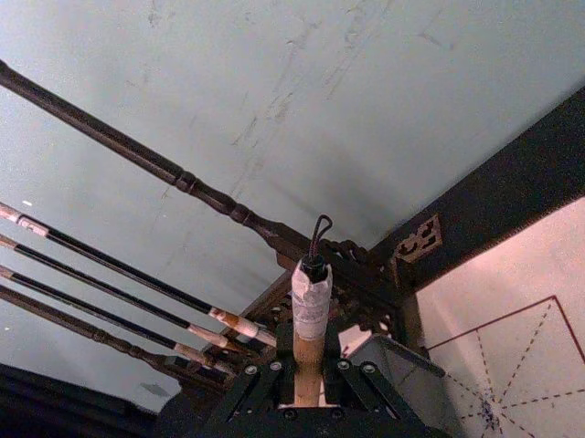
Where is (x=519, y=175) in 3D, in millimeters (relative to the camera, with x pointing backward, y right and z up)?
(-265, 170, 33)

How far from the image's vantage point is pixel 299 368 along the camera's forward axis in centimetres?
15.2

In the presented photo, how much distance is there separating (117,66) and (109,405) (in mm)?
889

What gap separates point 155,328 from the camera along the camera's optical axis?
62.1 centimetres

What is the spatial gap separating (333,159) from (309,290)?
228 millimetres

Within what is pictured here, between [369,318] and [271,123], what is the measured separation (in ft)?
0.605

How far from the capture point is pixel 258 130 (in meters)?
0.327

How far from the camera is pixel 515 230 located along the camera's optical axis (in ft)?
0.789

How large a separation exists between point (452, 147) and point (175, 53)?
245 millimetres

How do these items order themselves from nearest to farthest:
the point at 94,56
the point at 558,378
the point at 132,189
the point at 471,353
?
the point at 558,378 < the point at 471,353 < the point at 94,56 < the point at 132,189

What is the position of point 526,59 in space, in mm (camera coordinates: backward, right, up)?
(-256, 170, 115)

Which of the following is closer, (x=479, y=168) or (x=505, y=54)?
(x=505, y=54)

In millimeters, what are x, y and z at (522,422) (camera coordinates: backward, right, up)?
(-182, 118, -103)

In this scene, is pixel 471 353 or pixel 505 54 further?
pixel 505 54

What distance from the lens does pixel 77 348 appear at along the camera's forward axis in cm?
72.8

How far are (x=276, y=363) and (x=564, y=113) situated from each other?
271mm

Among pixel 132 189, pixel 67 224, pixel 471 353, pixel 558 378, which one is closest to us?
pixel 558 378

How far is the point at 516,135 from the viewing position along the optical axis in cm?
29.3

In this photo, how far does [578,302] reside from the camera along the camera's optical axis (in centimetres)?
18.7

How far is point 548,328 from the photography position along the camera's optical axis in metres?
0.193

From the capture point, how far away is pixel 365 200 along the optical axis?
36.4 centimetres

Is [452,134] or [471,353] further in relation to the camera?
[452,134]
